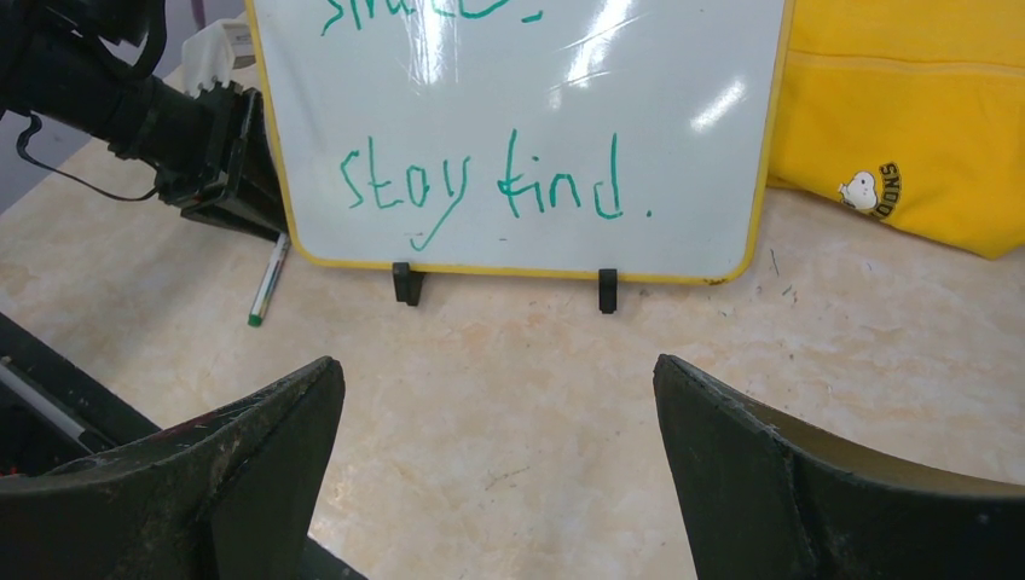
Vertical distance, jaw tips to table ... 22.1 cm
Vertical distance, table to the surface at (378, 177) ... 8.7 cm
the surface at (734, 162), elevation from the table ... 9.5 cm
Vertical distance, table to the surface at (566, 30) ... 16.0 cm
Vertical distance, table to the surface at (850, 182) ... 3.0 cm
